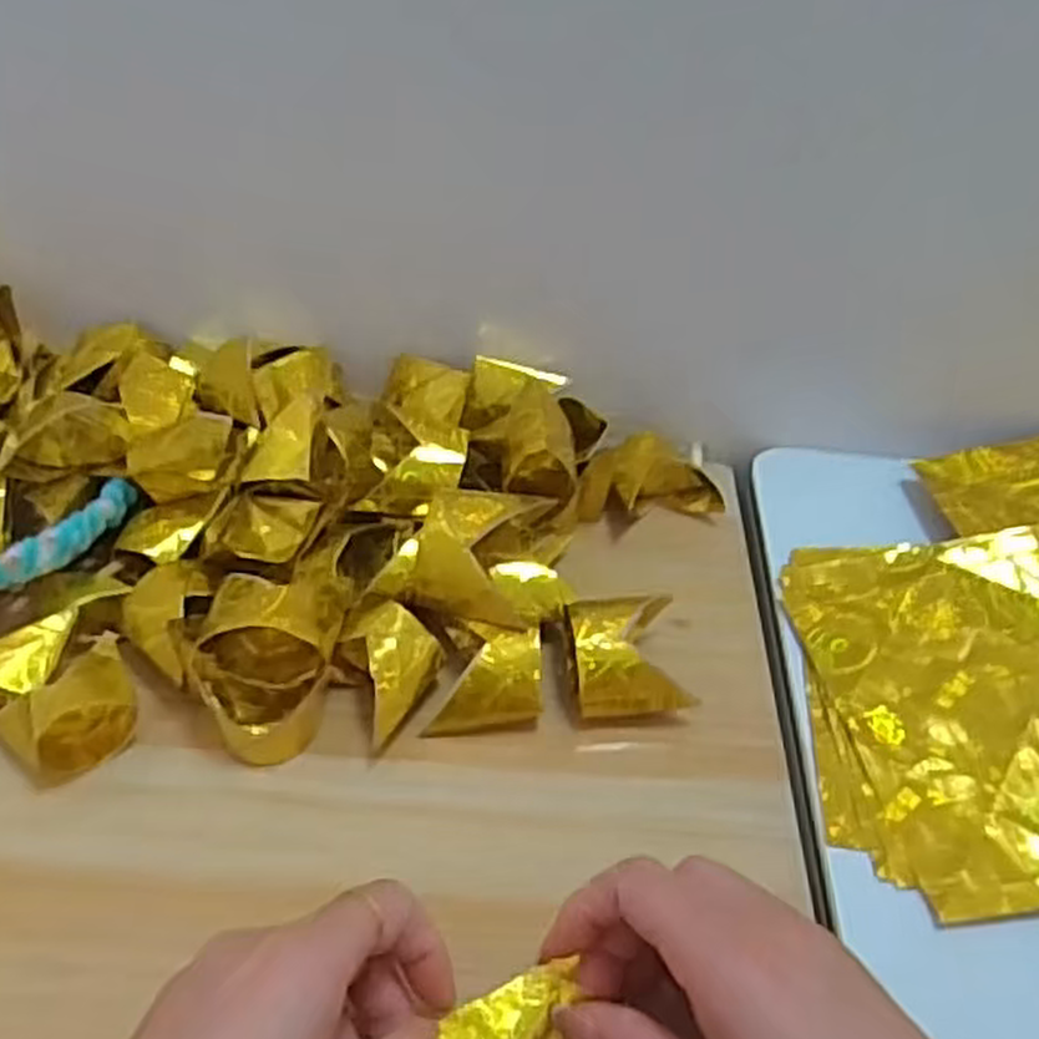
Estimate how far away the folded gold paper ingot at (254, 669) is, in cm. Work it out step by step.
Edge pixels: (256, 575), (256, 766)
Physical size ≈ 7.2 cm
Size in pixels = 766 - 575 = 191 px
Focal length ≈ 990 px
Distance from the camera = focal length * physical size / size in pixels = 990 * 7.2 / 191 = 37.3 cm
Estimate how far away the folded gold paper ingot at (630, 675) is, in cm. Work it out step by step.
Edge pixels: (575, 698), (695, 699)
Physical size ≈ 4.8 cm
Size in pixels = sqrt((695 - 575)^2 + (699 - 698)^2) = 120 px
Distance from the camera = focal length * physical size / size in pixels = 990 * 4.8 / 120 = 39.6 cm
